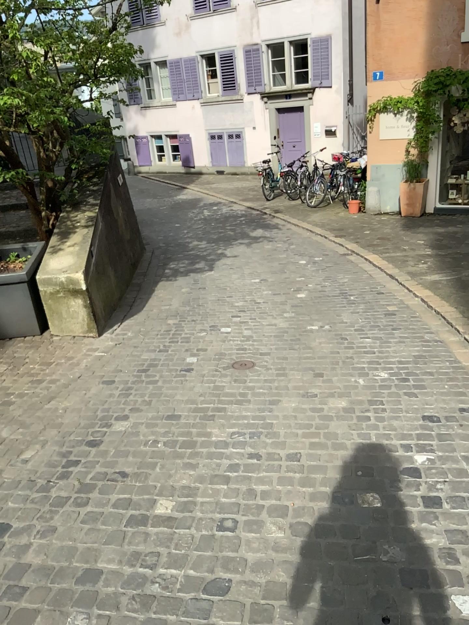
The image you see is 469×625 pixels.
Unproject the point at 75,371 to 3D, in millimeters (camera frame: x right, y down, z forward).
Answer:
(-1169, 485, 3877)

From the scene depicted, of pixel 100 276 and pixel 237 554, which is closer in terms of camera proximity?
pixel 237 554

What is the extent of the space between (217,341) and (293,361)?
742mm

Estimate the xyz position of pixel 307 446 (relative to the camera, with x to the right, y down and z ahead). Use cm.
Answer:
(39, 74, 273)

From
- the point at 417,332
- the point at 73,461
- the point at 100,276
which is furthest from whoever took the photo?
the point at 100,276

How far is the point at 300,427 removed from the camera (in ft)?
9.59

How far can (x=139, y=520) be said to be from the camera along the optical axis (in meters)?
2.28

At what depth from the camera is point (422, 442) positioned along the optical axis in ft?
8.79

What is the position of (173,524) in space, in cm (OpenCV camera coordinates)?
(-26, 94, 223)

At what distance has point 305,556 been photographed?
2.00m

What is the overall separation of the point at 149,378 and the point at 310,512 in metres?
1.76

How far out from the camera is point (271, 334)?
4.40 meters

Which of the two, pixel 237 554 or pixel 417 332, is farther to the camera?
pixel 417 332

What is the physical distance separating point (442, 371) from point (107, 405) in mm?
2225

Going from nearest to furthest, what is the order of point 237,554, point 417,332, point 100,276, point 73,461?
point 237,554 < point 73,461 < point 417,332 < point 100,276

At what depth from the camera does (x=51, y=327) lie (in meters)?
4.55

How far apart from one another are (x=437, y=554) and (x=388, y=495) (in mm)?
357

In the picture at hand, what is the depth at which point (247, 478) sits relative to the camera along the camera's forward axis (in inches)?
98.7

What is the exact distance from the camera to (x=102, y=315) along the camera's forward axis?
4.70m

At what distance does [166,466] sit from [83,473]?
419 millimetres

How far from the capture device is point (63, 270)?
4.45m

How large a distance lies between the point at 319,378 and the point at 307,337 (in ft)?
2.66
